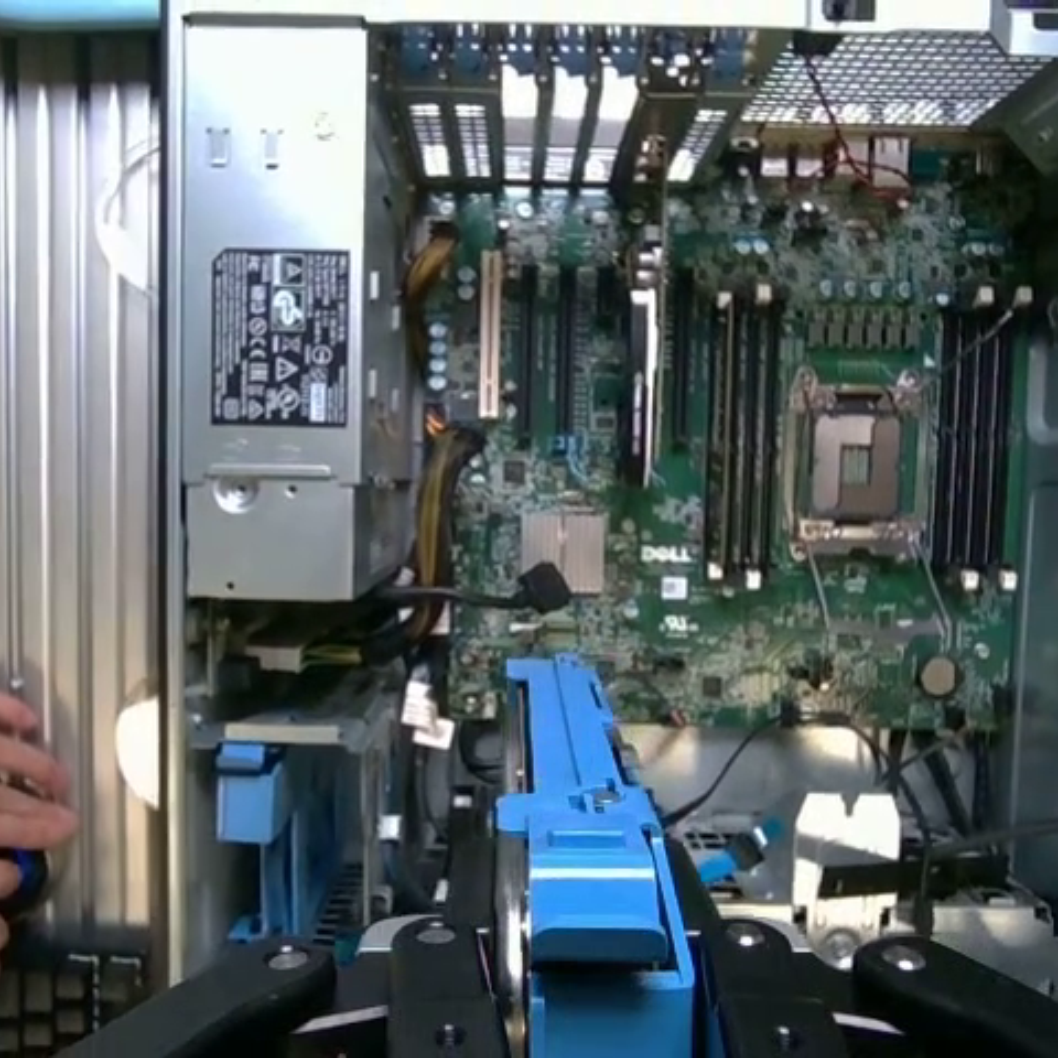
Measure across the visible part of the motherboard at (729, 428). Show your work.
Physical size ≈ 29.4 cm
Endpoints: (729, 177), (729, 724)
Size in pixels = 724 − 177 = 547 px
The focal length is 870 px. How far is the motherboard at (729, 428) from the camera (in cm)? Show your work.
Distance = focal length × physical size / size in pixels = 870 × 29.4 / 547 = 46.8 cm
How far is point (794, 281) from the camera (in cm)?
46.1
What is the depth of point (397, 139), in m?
0.387
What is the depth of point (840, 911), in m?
0.396
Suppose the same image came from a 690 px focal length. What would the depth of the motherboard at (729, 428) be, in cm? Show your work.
Distance = focal length × physical size / size in pixels = 690 × 29.4 / 547 = 37.1 cm
